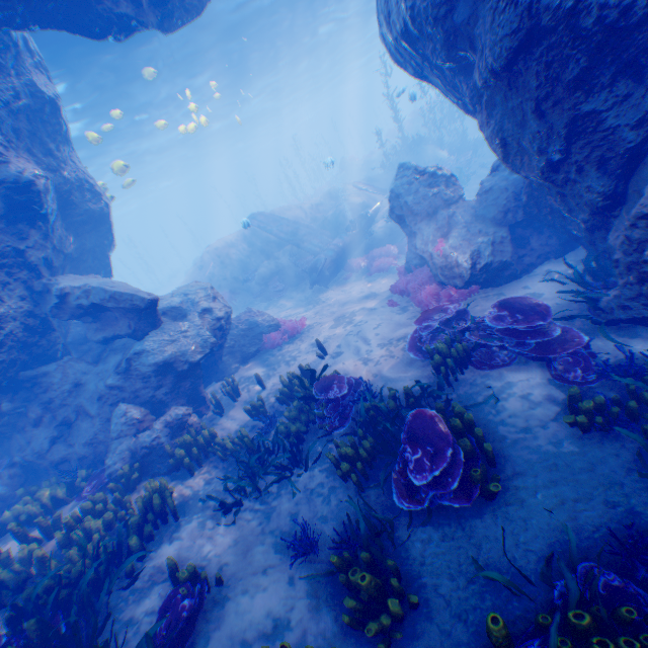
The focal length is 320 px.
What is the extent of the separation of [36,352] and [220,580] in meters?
8.13

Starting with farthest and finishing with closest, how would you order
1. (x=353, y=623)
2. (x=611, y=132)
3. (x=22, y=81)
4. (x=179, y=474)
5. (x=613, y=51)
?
(x=22, y=81), (x=179, y=474), (x=611, y=132), (x=613, y=51), (x=353, y=623)

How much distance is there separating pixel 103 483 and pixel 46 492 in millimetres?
1118

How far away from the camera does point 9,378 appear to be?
8.36 meters

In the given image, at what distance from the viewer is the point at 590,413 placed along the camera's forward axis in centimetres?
465

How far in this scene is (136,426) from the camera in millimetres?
8164

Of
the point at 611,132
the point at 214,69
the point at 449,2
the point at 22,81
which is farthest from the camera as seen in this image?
the point at 214,69

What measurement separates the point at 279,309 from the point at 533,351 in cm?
1293

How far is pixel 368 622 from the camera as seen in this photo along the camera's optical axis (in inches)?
151

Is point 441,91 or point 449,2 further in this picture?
point 441,91

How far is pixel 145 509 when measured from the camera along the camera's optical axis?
628cm

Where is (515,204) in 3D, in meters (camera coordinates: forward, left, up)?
(8.80, -5.21, 3.26)

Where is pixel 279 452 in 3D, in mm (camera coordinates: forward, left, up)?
(6973, 948, -2756)

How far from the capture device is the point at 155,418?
28.5 ft

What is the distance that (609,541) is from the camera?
3.55 meters

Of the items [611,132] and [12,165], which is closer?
[611,132]

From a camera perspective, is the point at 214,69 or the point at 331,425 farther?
the point at 214,69

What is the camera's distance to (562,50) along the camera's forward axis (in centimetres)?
449

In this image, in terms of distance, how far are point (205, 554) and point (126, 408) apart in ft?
14.5

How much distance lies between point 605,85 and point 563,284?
424 cm

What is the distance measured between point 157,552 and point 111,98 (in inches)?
899

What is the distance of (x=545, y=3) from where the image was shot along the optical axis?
13.8 feet

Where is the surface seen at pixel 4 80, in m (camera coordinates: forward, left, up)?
(8.01, 7.90, 6.02)
